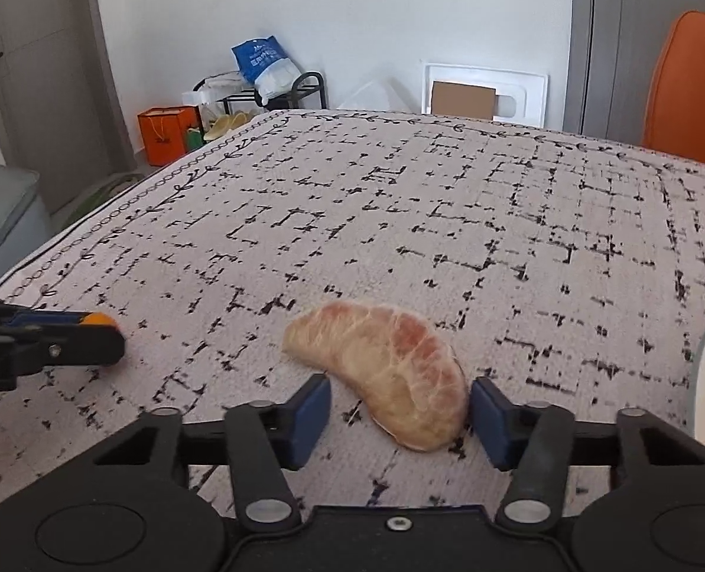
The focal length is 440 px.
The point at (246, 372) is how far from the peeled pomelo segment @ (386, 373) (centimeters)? approximately 6.9 centimetres
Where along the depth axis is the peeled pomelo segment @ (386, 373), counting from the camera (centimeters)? approximately 15.5 centimetres
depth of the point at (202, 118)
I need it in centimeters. approximately 196.3 centimetres
